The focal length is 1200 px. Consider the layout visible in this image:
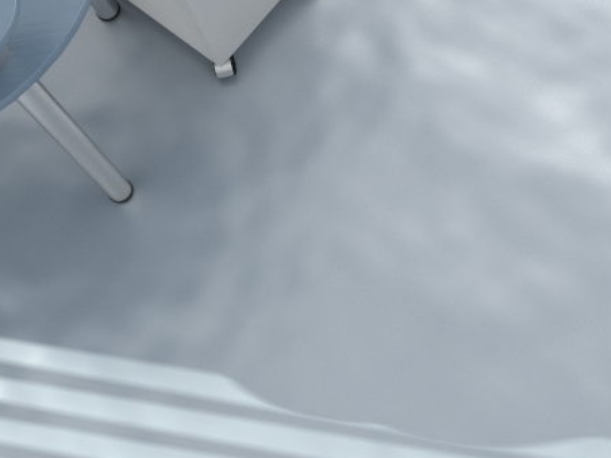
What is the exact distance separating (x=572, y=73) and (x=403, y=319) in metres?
0.72

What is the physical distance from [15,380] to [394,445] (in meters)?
0.88

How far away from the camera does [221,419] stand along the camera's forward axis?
2.72 m

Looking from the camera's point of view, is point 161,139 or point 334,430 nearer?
point 334,430

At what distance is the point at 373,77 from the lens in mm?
2908

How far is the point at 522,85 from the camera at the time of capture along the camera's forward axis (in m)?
2.84

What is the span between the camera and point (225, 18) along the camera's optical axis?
109 inches

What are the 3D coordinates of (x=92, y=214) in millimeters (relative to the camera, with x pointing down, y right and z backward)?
(-36, -504, -2912)

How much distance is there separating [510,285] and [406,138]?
0.44 metres

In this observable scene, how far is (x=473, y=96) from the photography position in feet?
9.36

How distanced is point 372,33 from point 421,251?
57 cm

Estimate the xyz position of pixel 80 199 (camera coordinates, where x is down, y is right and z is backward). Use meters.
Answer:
(-0.07, -0.54, -2.93)

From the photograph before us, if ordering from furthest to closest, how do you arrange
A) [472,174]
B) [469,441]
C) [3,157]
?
[3,157], [472,174], [469,441]

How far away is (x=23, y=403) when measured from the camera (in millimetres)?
2799

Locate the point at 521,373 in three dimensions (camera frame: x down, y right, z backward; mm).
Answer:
(323, 480, -2644)

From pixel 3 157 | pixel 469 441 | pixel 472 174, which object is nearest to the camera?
pixel 469 441

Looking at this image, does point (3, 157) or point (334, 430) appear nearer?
point (334, 430)

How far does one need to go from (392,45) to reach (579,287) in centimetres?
75

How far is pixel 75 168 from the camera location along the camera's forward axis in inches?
116

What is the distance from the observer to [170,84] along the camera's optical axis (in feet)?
9.78

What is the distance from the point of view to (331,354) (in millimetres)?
2723

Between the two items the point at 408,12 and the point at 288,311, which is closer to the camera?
the point at 288,311

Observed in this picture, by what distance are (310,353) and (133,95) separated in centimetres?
79
